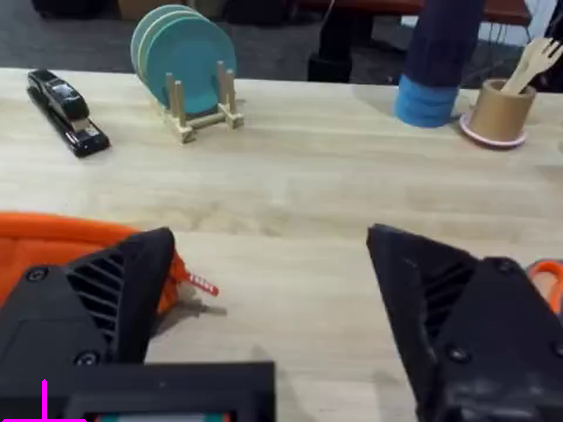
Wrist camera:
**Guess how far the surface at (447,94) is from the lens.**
53.1 cm

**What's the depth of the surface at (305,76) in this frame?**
254.6 cm

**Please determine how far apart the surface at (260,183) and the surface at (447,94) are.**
26.1 cm

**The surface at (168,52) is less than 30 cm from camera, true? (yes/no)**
no

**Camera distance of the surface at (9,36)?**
287.9 cm

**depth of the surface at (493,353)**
11.1 cm

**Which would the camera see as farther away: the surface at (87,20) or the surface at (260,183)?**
the surface at (87,20)

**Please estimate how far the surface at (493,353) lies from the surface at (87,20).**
366.5 cm

